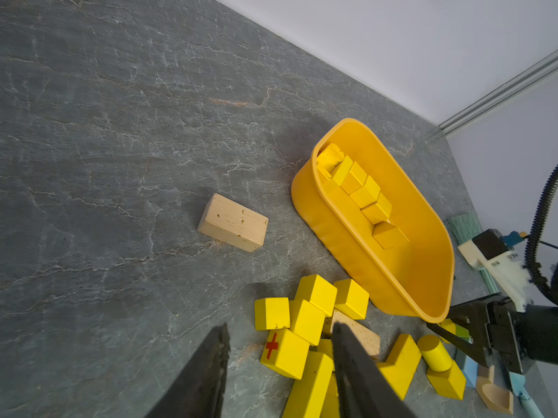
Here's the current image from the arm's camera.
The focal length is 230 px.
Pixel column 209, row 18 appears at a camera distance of 0.34 meters.
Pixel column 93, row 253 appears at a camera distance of 0.18 meters.
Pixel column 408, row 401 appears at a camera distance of 0.29 meters.
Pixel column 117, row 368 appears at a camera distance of 0.17 meters.
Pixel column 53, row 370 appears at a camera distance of 0.15 meters.
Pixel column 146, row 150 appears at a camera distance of 0.23 meters.
